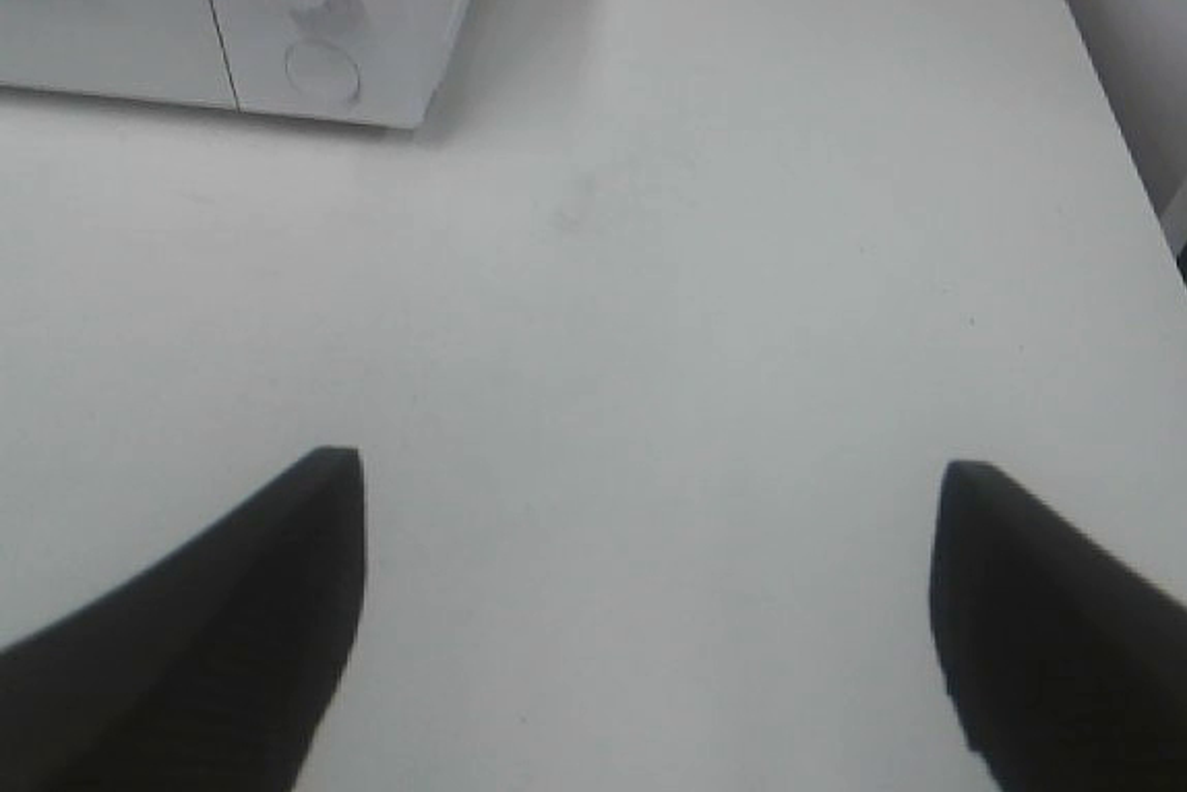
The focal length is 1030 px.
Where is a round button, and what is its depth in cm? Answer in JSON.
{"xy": [323, 73], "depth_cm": 50.6}
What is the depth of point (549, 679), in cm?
35.9
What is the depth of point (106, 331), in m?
0.446
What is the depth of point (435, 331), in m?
0.459
